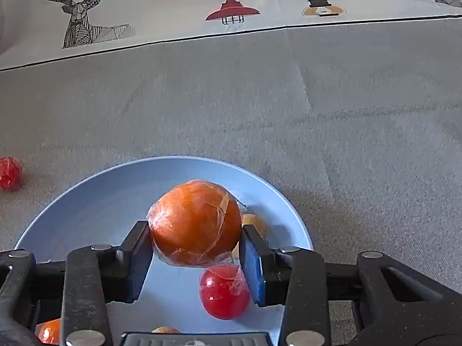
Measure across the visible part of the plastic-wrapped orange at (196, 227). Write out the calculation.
True size ≈ 3.4 cm
Edges: (181, 183), (211, 266)
Size in the image = √((211 − 181)² + (266 − 183)²) = 88 px
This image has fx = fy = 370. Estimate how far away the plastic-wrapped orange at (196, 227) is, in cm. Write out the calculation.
Depth = focal length × true size ÷ size in the image = 370 × 3.4 ÷ 88 = 14.3 cm
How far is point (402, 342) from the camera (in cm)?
5.0
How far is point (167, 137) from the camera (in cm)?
34.9
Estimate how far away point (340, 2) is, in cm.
50.8
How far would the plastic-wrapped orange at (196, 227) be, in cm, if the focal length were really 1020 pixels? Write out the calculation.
Depth = focal length × true size ÷ size in the image = 1020 × 3.4 ÷ 88 = 39.4 cm
